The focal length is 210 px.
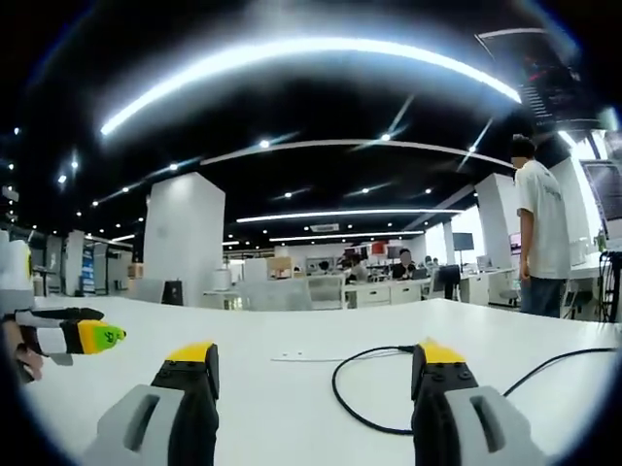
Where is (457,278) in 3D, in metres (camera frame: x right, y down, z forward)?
(1.631, 0.361, 1.907)

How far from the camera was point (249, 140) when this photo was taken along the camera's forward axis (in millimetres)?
2704

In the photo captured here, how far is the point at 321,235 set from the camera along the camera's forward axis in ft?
17.04

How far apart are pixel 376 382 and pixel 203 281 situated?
302.5 centimetres

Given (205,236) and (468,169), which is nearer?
(205,236)

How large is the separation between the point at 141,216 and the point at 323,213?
180.65 inches

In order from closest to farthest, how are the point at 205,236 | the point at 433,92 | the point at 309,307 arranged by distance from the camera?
the point at 309,307 < the point at 433,92 < the point at 205,236

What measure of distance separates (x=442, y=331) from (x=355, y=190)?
442.2 cm

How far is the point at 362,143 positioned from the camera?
98.05 inches

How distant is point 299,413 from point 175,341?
44.4 cm

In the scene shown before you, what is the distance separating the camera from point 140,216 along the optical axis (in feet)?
11.97

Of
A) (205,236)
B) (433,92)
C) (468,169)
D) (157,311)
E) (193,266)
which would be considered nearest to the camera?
(157,311)

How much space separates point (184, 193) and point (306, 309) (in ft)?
8.25

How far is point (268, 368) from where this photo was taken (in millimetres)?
350

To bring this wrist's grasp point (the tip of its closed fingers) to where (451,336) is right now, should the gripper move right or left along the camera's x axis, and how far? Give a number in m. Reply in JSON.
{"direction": "right", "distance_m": 0.337}

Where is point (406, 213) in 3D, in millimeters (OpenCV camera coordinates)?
(2459, -882, 5000)

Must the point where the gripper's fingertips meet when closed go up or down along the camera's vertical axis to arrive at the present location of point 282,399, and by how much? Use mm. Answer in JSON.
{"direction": "down", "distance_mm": 170}

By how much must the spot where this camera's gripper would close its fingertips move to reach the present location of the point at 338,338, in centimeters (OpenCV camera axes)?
(5.9, 20.2, 40.4)

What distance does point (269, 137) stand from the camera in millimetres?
2708

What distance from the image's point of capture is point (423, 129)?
2.41 m

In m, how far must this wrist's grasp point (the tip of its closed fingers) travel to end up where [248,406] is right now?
0.21

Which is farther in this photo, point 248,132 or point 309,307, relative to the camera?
point 248,132

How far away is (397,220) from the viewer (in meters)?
5.25

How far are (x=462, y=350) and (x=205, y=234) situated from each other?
10.697ft

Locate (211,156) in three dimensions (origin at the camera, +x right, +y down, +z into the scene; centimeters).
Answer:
(-171.2, -150.6, 291.0)

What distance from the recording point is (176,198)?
2501 millimetres

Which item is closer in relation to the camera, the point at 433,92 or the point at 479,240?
the point at 433,92
